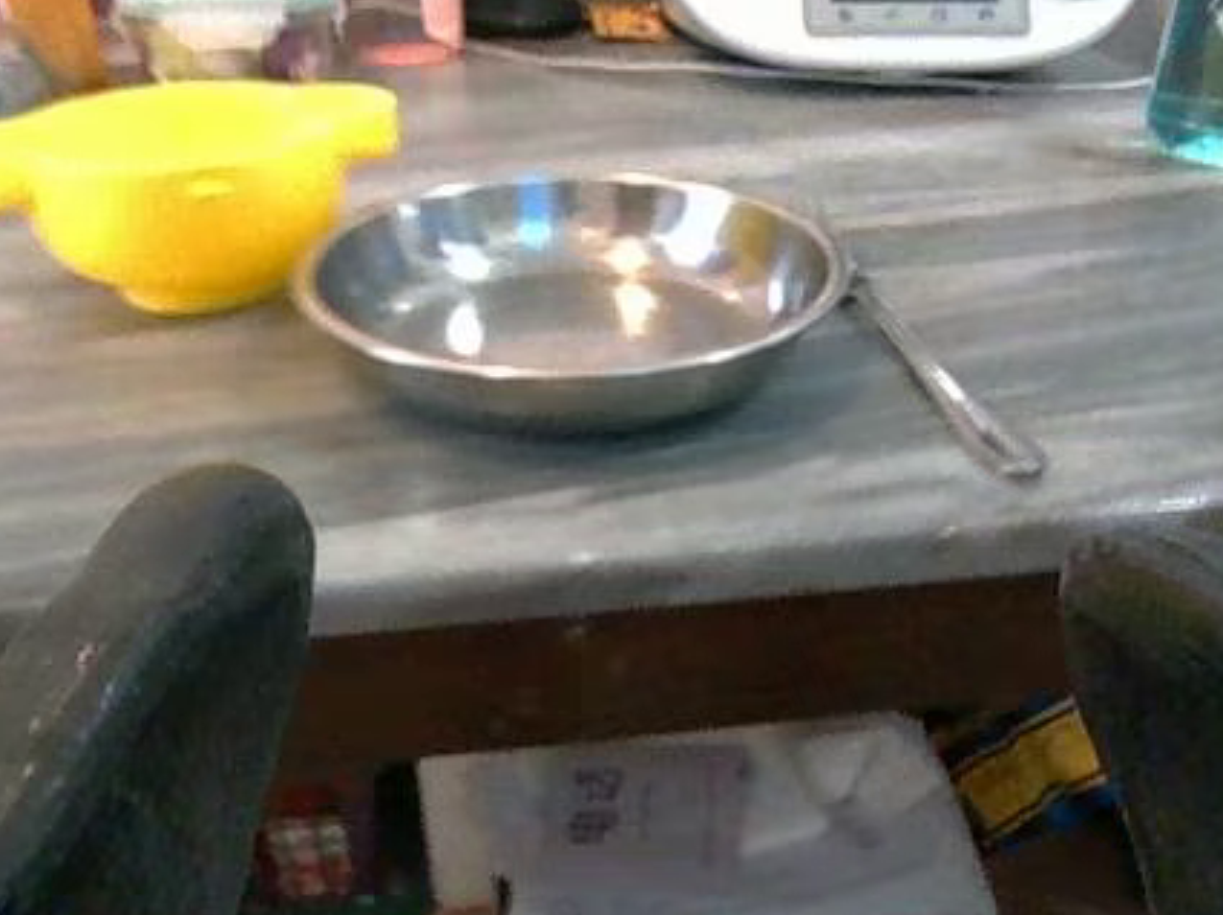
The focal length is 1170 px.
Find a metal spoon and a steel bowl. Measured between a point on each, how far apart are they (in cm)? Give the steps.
Metal spoon: pixel (1002, 450), depth ~ 30.6 cm
Steel bowl: pixel (542, 306), depth ~ 37.3 cm
Offset in the image plane ~ 13.3 cm
Depth offset = 37.3 - 30.6 = 6.7 cm
Straight-line distance = sqrt(offset in the image plane**2 + depth offset**2) = sqrt(13.3**2 + 6.7**2) = 14.9 cm
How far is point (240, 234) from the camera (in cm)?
35.3
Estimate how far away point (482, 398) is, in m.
0.294
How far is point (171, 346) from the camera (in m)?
0.359
